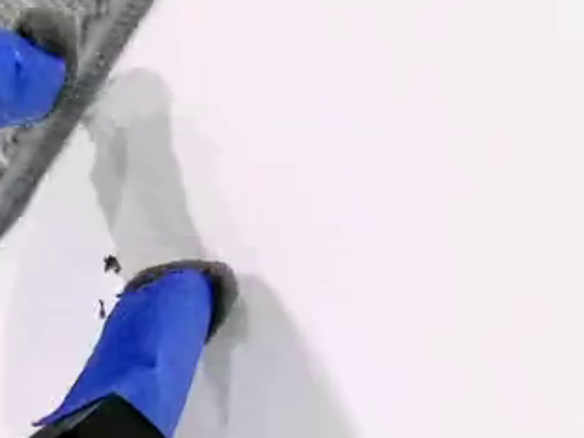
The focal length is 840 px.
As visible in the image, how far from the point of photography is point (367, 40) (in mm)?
136

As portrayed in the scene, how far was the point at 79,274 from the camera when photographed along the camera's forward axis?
165 millimetres

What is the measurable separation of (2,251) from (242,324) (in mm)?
57

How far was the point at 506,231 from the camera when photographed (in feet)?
0.428

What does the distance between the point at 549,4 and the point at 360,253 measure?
0.049m

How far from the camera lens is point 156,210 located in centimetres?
15.6

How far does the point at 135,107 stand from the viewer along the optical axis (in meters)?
0.156

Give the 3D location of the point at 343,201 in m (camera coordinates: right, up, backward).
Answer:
(0.009, 0.003, -0.142)

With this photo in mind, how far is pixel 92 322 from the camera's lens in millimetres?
164

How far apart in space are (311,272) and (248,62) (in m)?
0.038

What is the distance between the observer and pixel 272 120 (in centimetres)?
14.4

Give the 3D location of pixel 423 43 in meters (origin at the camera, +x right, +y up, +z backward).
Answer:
(0.021, 0.027, -0.132)

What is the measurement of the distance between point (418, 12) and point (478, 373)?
0.057m

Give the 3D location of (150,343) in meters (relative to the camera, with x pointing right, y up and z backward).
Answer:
(-0.019, -0.017, -0.115)

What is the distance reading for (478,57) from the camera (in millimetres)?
129

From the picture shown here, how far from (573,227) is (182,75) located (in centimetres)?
7.1

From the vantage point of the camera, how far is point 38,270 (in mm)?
170

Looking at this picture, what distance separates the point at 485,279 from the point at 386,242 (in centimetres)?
1.7

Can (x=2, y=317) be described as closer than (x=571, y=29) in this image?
No
